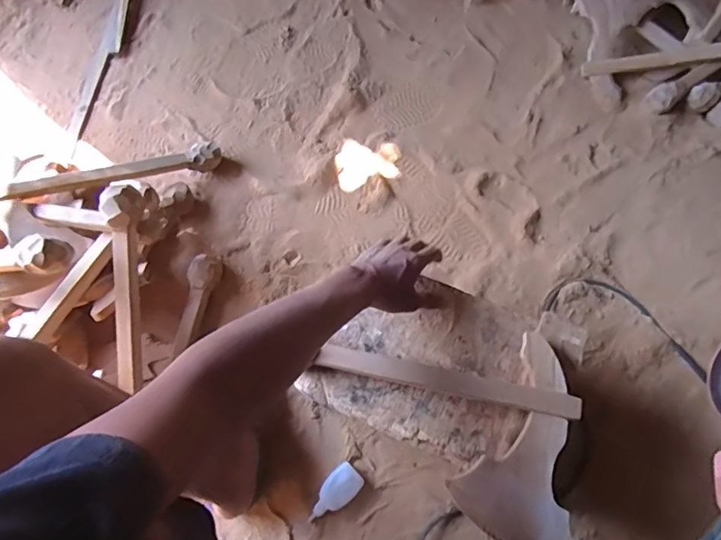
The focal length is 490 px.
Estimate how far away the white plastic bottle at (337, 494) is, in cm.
71.7
